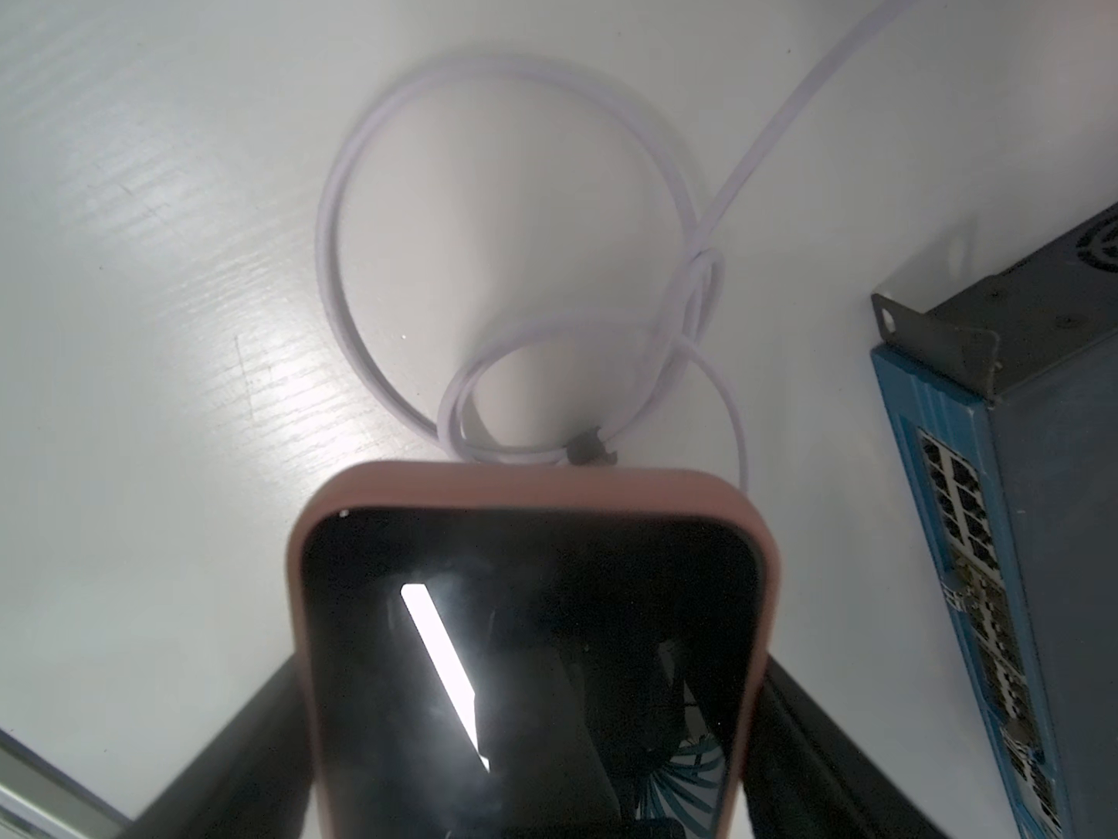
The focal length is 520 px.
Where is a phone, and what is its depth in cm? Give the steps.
Location: (533, 618)
Edge pixels: (296, 650), (766, 650)
Span in the image = 766 - 296 = 470 px
Physical span ≈ 7.3 cm
Distance = focal length * physical span / span in the image = 520 * 7.3 / 470 = 8.1 cm
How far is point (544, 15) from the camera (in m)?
0.135
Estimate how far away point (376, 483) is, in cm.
7.5
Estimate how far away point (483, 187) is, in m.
0.150
